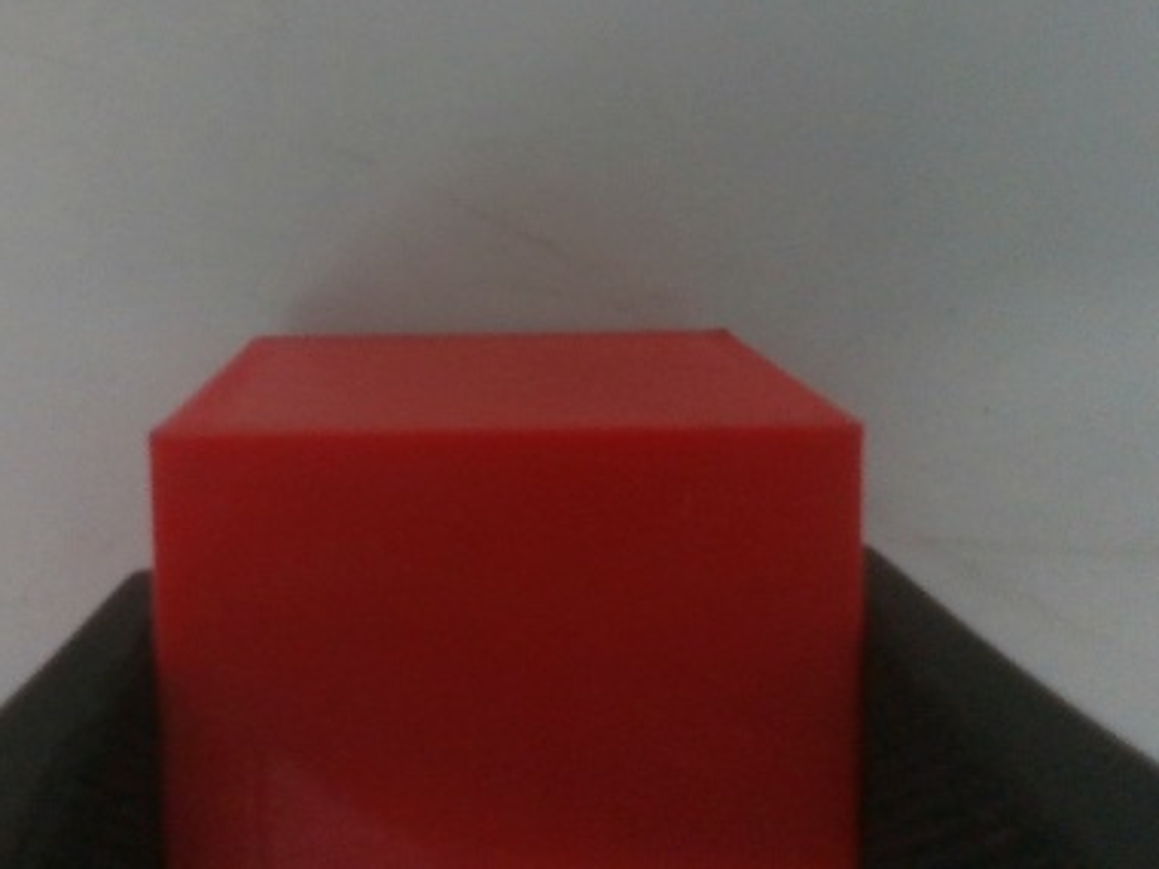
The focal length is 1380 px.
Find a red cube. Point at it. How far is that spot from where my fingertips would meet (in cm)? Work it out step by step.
Where the fingertips would meet: pixel (517, 680), depth ~ 11.9 cm
Red cube: pixel (510, 532), depth ~ 9.9 cm
Ahead = object depth - fingertip depth = 9.9 - 11.9 = -2.0 cm
Right of the fingertips ~ -0.1 cm
Down from the fingertips ~ -1.6 cm
Distance = sqrt(ahead**2 + right**2 + down**2) = sqrt((-2.0)**2 + (-0.1)**2 + (-1.6)**2) = 2.6 cm
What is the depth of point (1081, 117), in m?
0.157
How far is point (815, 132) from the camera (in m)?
0.155
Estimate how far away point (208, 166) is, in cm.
15.0
